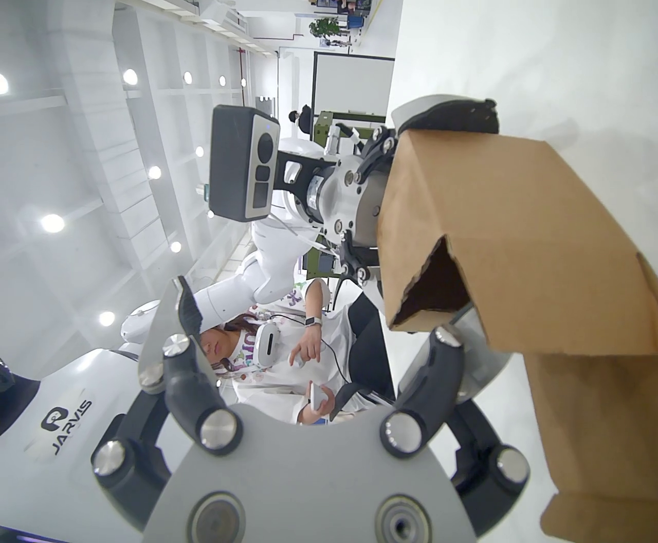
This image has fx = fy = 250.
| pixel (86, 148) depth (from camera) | 349.8 cm. |
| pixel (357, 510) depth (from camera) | 4.5 cm. |
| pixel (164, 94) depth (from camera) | 427.7 cm. |
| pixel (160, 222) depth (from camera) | 478.9 cm. |
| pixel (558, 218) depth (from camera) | 8.4 cm. |
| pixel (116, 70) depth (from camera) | 352.5 cm. |
